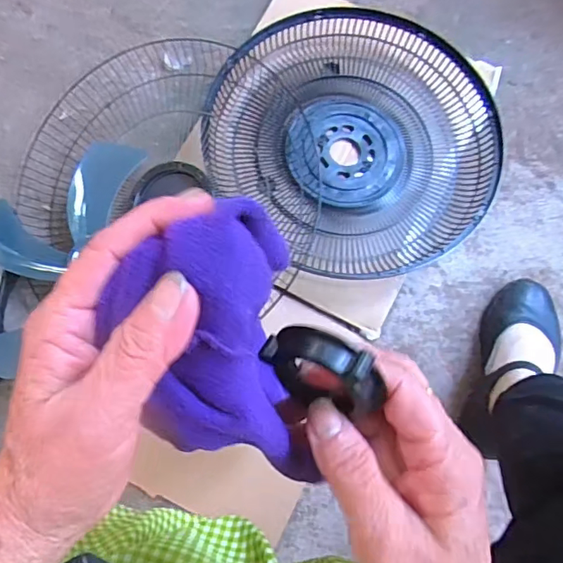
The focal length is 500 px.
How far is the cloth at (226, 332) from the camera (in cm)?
19.7
